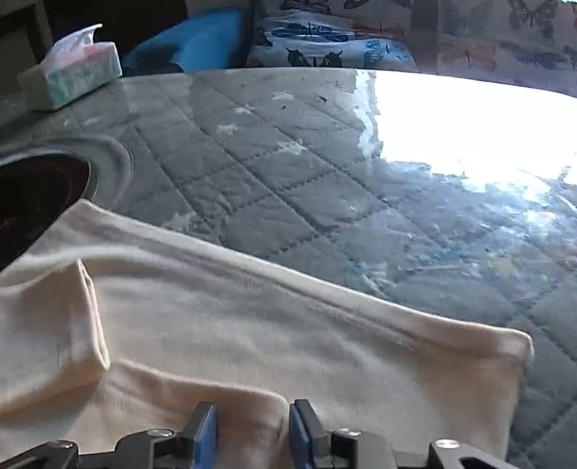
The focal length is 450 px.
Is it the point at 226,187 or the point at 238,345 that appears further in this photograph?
the point at 226,187

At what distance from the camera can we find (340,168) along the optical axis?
32.7cm

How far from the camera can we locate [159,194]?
0.32m

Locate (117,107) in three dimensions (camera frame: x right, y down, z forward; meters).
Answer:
(-0.197, -0.156, 0.495)

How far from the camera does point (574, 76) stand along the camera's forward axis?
1421mm

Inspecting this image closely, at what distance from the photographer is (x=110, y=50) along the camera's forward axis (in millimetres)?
565

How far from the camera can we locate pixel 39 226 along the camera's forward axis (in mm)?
310

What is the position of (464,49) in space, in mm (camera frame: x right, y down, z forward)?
(666, -715, 1519)

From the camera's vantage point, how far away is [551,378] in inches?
6.92

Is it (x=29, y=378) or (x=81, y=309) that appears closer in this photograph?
(x=29, y=378)

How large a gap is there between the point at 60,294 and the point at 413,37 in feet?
5.68

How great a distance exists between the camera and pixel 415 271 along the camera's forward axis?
0.778 feet

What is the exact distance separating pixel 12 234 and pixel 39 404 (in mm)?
206

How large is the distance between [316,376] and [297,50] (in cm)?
153.3

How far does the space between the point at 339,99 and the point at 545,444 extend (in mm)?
369

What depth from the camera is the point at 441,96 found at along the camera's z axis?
17.40 inches

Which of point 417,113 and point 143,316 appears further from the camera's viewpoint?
point 417,113

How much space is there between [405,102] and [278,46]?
4.161 feet

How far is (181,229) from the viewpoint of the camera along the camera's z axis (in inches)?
11.01

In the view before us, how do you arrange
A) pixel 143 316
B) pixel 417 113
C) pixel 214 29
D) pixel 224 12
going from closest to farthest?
pixel 143 316
pixel 417 113
pixel 214 29
pixel 224 12

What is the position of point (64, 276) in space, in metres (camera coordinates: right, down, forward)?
(-0.110, 0.018, 0.203)

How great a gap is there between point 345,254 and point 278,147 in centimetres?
14.4

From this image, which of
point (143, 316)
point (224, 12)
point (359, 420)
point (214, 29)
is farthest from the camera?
point (224, 12)
